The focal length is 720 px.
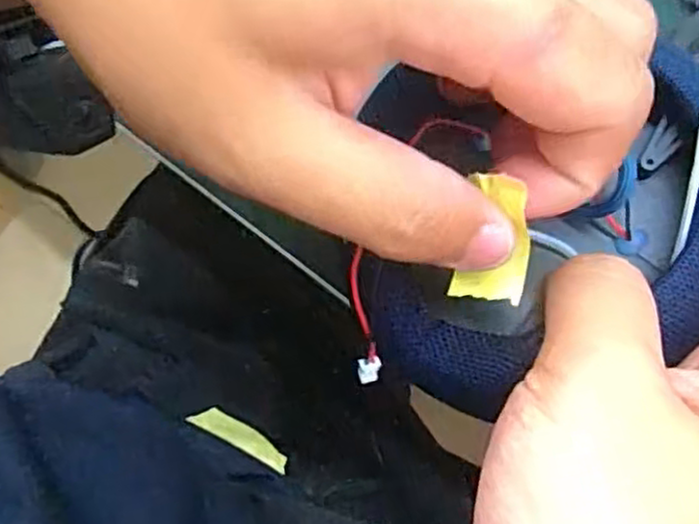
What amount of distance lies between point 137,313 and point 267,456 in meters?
0.113

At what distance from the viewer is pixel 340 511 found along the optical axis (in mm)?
400

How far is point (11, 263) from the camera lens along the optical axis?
3.831 ft

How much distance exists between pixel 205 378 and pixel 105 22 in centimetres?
31.4

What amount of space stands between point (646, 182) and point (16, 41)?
0.653 ft

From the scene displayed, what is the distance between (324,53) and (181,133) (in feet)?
0.105

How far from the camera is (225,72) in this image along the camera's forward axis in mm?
135

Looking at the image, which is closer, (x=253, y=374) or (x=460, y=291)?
(x=460, y=291)

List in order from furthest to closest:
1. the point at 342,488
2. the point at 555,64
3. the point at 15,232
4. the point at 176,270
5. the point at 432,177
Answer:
the point at 15,232 > the point at 176,270 > the point at 342,488 > the point at 432,177 > the point at 555,64

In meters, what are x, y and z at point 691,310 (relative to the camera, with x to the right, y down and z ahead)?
(0.089, 0.013, 0.176)

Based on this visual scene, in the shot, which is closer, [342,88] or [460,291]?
[342,88]

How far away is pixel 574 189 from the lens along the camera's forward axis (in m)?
0.155

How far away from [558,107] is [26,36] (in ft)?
0.581

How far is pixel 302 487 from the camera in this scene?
404 mm

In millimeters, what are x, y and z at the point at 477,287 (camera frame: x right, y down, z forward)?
(33, 6, 179)

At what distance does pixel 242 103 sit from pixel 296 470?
0.308 m

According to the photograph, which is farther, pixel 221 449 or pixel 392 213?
pixel 221 449

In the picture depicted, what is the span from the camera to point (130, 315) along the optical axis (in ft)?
1.443

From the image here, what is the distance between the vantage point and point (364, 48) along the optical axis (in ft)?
0.438

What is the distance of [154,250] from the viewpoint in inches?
18.06

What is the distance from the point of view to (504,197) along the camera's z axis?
0.161 m

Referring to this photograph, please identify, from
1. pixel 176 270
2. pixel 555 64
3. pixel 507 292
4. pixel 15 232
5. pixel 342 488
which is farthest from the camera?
pixel 15 232

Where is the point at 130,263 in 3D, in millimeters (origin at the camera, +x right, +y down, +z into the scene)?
(-130, 0, 459)
